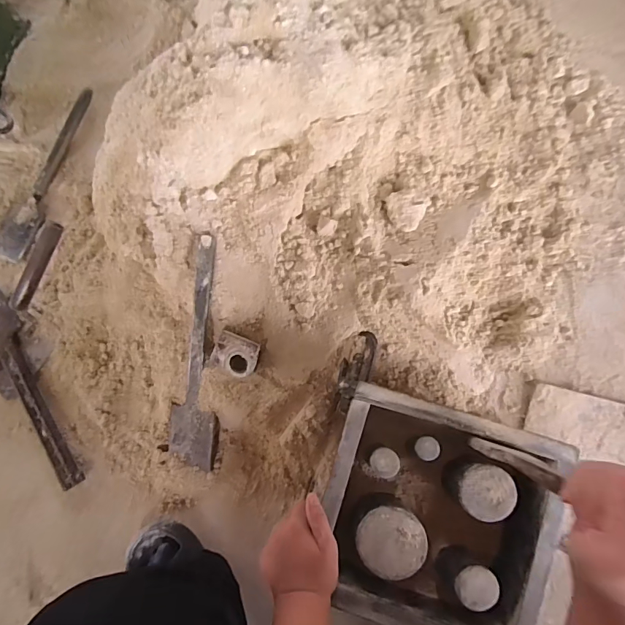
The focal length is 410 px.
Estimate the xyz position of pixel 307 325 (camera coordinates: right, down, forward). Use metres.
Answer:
(-0.009, 0.019, 0.527)

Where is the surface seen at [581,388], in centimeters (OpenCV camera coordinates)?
(36.4, 10.9, 59.7)

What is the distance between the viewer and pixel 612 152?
26.16 inches

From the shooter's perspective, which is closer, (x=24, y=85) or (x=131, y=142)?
(x=131, y=142)

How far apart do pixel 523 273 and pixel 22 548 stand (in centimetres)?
81.8

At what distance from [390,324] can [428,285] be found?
7.1 cm

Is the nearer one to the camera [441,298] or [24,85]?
[441,298]

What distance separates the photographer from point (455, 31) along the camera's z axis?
58.9 cm

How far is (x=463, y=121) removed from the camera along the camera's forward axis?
0.57m

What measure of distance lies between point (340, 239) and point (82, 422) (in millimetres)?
459

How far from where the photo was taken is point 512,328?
0.60 m

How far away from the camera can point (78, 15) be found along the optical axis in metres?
0.69

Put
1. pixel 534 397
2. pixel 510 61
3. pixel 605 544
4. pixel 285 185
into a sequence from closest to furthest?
pixel 605 544 → pixel 285 185 → pixel 534 397 → pixel 510 61

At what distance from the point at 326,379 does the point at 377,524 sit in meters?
0.18

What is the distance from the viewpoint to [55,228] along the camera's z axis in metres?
0.53

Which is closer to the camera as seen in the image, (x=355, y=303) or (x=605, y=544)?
(x=605, y=544)

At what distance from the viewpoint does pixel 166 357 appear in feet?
1.81

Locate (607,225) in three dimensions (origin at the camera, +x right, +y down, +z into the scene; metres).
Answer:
(0.412, -0.118, 0.641)

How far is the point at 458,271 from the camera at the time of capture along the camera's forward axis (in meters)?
0.58

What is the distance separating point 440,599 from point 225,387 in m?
0.36

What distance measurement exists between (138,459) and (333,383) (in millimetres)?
296

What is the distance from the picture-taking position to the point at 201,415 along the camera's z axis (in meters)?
0.54

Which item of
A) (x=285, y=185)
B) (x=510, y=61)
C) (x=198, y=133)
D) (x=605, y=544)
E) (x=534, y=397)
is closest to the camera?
(x=605, y=544)
